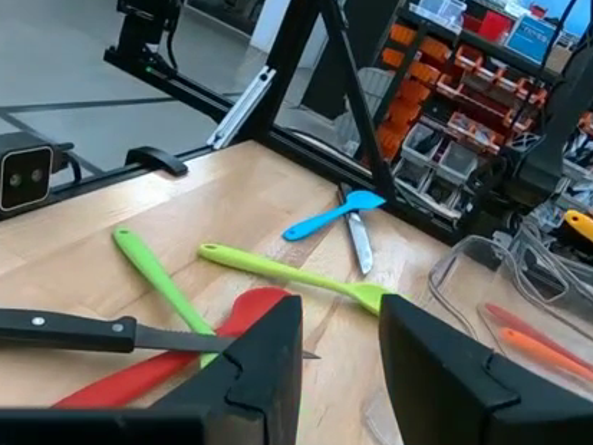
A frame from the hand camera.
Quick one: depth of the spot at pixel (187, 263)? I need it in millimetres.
Approx. 364 mm
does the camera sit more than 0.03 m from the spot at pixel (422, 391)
Yep
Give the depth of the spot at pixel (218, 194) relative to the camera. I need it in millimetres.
Approx. 495 mm
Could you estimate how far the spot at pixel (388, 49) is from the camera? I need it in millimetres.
Approx. 2587 mm
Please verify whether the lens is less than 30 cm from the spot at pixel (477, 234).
Nope
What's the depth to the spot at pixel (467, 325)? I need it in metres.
Approx. 0.473 m
